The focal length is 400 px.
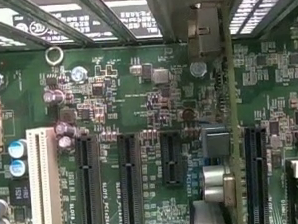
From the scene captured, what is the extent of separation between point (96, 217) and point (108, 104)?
0.185 feet

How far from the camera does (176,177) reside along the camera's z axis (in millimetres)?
190

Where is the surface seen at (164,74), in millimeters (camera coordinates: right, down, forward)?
(8, -18, 192)

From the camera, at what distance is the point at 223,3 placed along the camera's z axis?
0.385 ft

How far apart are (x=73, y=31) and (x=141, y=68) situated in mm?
41

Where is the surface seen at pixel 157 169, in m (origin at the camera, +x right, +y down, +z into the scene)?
(0.004, 0.028, 0.195)

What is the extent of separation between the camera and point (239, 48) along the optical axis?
7.43 inches

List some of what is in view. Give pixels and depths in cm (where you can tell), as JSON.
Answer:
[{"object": "green motherboard", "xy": [120, 117], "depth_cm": 19.6}, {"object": "gpu", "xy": [233, 177]}]

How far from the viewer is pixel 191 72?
0.191 metres

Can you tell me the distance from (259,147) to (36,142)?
10.4 cm

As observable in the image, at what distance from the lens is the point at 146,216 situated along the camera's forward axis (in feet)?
0.640

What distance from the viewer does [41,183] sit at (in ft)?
0.624

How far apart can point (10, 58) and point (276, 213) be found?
0.152 metres

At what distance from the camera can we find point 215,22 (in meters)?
0.121

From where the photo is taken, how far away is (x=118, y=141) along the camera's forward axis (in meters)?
0.191
